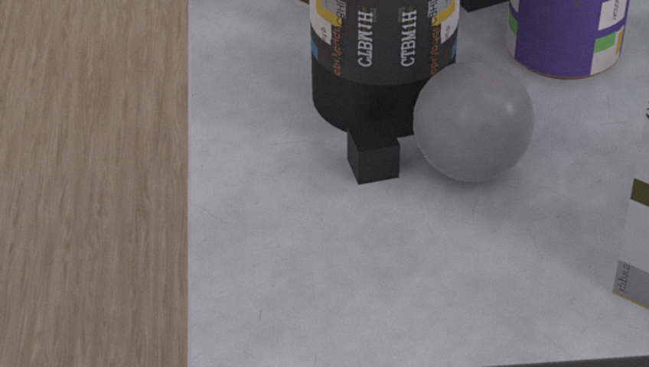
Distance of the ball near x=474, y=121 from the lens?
About 0.695 m.

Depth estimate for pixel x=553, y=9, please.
About 0.779 m.

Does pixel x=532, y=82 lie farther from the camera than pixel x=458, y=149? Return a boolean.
True

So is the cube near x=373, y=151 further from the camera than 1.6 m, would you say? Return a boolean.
False

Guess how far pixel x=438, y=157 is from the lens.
About 0.712 m.

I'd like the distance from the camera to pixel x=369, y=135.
About 0.736 m.

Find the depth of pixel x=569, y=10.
About 0.776 m.

